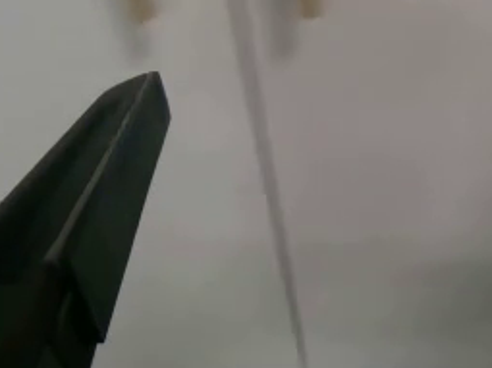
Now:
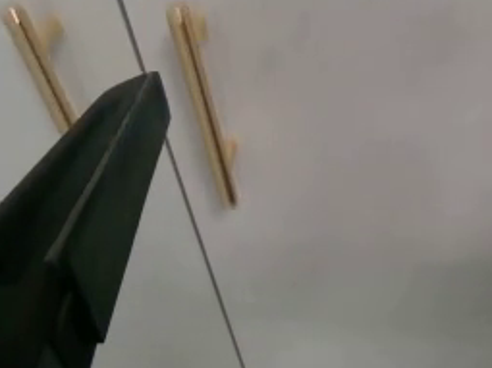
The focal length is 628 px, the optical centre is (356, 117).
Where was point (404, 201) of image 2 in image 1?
out of view
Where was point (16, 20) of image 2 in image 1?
out of view
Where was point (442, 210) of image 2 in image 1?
out of view
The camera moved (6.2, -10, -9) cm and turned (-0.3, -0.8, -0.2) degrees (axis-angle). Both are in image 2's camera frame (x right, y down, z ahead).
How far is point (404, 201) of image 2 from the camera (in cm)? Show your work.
Match in image 1: out of view, so can't triangulate
Depth ≈ 43.3 cm
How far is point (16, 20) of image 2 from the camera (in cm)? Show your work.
Match in image 1: out of view, so can't triangulate
Depth ≈ 30.2 cm
